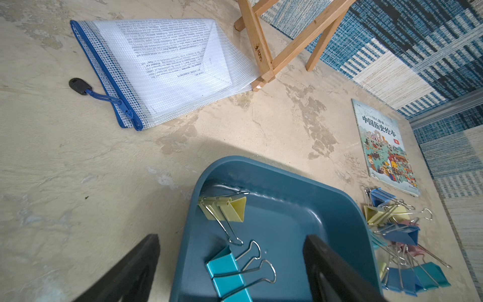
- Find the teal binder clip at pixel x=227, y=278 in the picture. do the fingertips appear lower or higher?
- The fingertips are higher in the picture.
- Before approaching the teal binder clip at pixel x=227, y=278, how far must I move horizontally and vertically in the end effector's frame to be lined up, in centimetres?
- Move the gripper 0.7 cm to the left and 10.6 cm down.
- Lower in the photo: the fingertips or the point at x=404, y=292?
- In the photo, the point at x=404, y=292 appears lower than the fingertips.
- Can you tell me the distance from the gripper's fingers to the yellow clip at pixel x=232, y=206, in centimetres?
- 7.2 cm in a straight line.
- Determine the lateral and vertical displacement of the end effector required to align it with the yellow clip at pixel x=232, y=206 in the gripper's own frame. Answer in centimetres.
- To center the yellow clip at pixel x=232, y=206 on the tool axis, the gripper moves 0.2 cm to the left and 3.7 cm down.
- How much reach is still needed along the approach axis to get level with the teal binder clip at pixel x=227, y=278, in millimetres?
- Still 36 mm.
